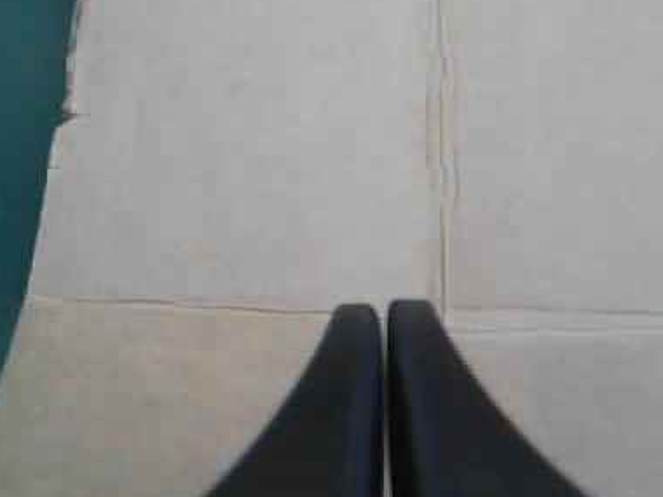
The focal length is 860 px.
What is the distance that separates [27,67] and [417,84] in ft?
0.367

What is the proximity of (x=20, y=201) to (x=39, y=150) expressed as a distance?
0.015 m

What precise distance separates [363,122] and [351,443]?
6.43 inches

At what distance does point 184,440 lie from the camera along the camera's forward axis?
22.2cm

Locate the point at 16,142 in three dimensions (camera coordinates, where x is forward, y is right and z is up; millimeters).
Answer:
(243, -87, 30)

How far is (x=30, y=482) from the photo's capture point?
223 millimetres

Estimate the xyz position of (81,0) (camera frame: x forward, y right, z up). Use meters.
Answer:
(0.252, -0.074, 0.073)

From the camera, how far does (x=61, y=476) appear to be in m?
0.222

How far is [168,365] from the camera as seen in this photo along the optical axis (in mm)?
227

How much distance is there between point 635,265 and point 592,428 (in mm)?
43

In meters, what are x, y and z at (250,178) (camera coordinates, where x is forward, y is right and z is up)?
(0.237, -0.022, 0.019)

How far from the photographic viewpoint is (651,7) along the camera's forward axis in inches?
9.51

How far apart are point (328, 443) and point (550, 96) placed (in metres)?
0.176

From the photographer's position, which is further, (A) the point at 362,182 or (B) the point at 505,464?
(A) the point at 362,182

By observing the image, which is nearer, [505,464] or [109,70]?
[505,464]

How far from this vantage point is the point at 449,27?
0.244m

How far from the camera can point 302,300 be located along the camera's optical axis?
0.749 ft

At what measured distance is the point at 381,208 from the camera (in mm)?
233

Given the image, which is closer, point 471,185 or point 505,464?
point 505,464

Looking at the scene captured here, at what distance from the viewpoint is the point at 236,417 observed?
0.731ft

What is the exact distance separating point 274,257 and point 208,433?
0.046m
